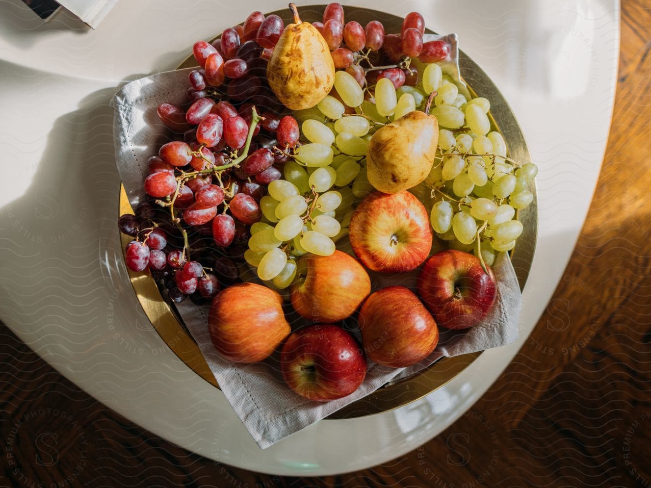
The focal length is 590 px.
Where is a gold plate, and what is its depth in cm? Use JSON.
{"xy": [441, 365], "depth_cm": 54.3}
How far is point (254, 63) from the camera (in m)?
0.505
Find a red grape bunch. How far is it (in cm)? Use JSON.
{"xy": [211, 166], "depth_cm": 48.6}
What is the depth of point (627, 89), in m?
0.721
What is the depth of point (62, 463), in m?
0.675
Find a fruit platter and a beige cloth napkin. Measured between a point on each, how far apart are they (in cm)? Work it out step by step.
Fruit platter: at (330, 204), depth ≈ 50.3 cm
Beige cloth napkin: at (263, 376), depth ≈ 52.3 cm
Gap in the image plane ≈ 16.4 cm
Depth gap = 52.3 − 50.3 = 2.0 cm
Straight-line distance = √(gap in the image plane² + depth gap²) = √(16.4² + 2.0²) = 16.5 cm
